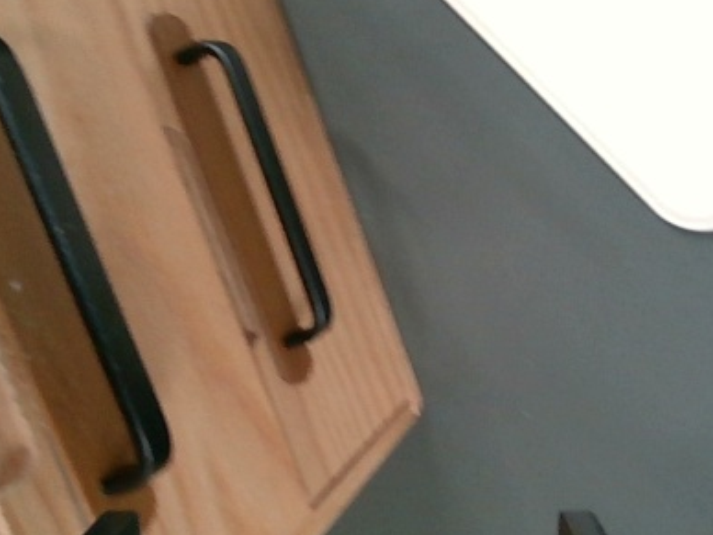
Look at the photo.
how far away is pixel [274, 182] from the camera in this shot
About 37.2 centimetres.
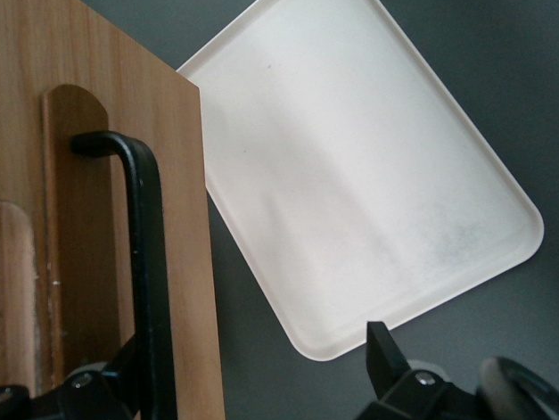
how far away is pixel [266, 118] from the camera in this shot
About 39.7 centimetres.
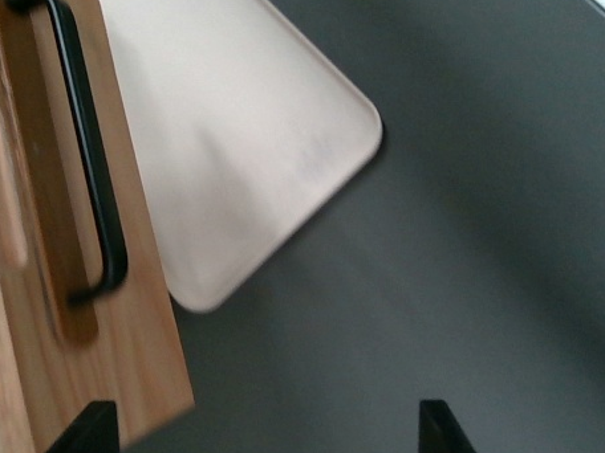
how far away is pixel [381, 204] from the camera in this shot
About 47.5 centimetres.
